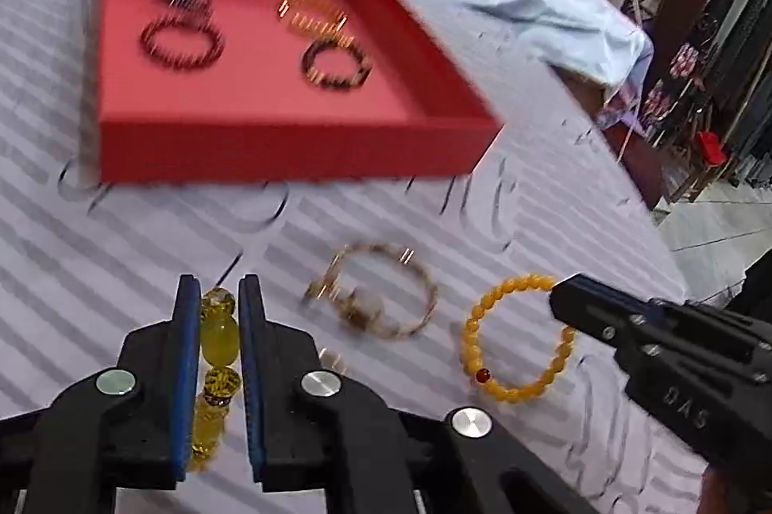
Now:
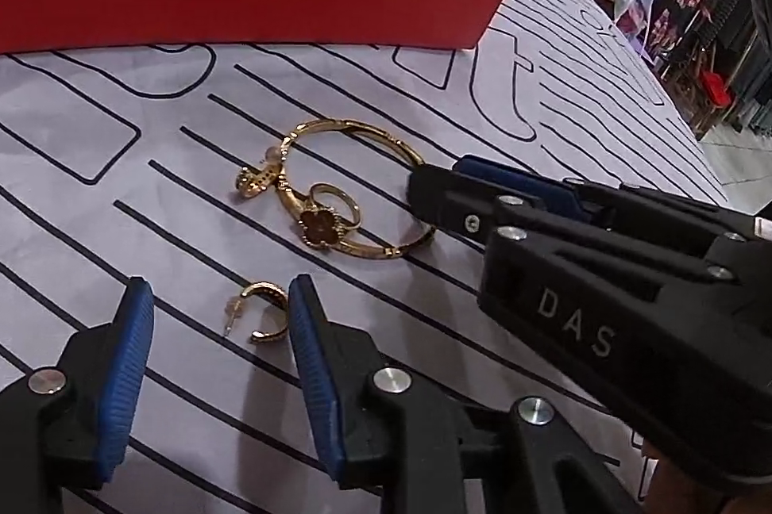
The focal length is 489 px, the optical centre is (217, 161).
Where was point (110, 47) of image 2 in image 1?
[214, 183]
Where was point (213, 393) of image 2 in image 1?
hidden
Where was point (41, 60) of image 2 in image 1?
[165, 193]
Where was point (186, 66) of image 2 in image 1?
[269, 200]
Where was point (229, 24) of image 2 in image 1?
[297, 169]
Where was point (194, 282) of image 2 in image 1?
hidden
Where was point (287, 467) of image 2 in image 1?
hidden
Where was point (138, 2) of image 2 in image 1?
[240, 157]
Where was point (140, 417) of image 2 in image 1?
hidden
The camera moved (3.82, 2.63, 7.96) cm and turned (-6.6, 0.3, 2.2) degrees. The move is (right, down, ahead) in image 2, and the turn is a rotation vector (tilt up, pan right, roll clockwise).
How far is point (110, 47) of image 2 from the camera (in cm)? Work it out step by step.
Same point in image 1: (214, 183)
Lens distortion: small
Corrected for the turn = (214, 183) rotated by (6.6, -0.3, -2.2) degrees = (211, 127)
Shift in x = 211 - 110 = 101 px
Pixels from centre = 211 - 217 = -6 px
Depth = (focal length * move right - pixels from centre * move ahead) / shift = (489 * 3.82 - (-6) * 7.96) / 101 = (1867.98 - (-47.76)) / 101 = 1915.74 / 101 = 19.0 cm
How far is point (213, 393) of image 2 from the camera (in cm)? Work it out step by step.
Same point in image 1: hidden, so can't triangulate
Estimated depth: about 11.6 cm
